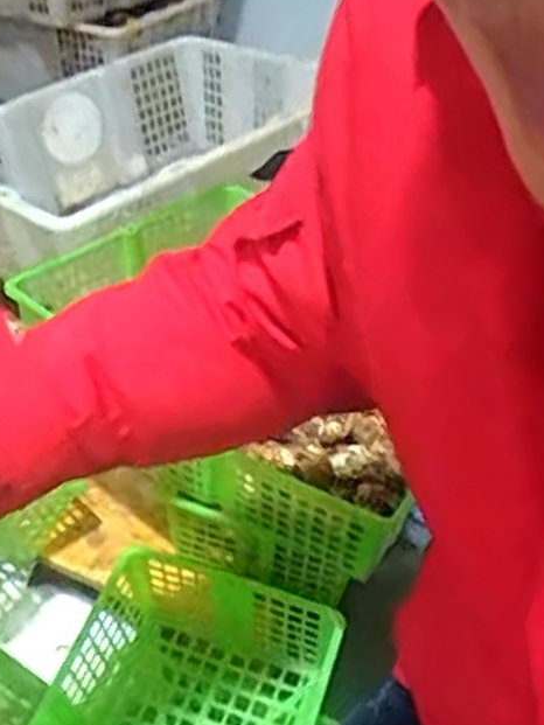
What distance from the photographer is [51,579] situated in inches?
36.78

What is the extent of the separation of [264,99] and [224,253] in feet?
2.31

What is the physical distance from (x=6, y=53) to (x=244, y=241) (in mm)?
1046

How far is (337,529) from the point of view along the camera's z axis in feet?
2.41

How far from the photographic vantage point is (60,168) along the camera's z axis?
1.11 metres

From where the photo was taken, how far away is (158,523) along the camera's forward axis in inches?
35.96

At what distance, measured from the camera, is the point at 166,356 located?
0.48m

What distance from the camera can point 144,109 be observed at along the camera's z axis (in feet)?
3.91

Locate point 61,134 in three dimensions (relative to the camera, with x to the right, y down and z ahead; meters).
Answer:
(-0.273, -0.294, 1.097)

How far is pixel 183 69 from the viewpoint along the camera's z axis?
3.956 feet

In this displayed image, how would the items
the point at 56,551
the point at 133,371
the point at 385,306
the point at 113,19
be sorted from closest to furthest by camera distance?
the point at 385,306 < the point at 133,371 < the point at 56,551 < the point at 113,19

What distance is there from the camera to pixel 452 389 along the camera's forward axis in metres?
0.26

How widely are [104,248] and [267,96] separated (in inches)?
16.68

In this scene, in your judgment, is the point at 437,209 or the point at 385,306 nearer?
the point at 437,209

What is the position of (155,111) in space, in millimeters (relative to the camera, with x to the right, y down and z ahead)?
(-165, -355, 1209)

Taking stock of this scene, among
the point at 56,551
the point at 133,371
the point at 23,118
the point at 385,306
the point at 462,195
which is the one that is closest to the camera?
the point at 462,195

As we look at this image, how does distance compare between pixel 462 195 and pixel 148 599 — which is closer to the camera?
pixel 462 195

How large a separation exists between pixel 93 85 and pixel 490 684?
38.68 inches

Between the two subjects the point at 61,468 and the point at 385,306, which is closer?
the point at 385,306

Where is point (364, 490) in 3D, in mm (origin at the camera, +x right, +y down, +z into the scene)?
(82, 114, 764)

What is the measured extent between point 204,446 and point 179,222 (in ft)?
1.43

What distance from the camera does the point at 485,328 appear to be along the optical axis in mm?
243

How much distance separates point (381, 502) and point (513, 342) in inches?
19.62
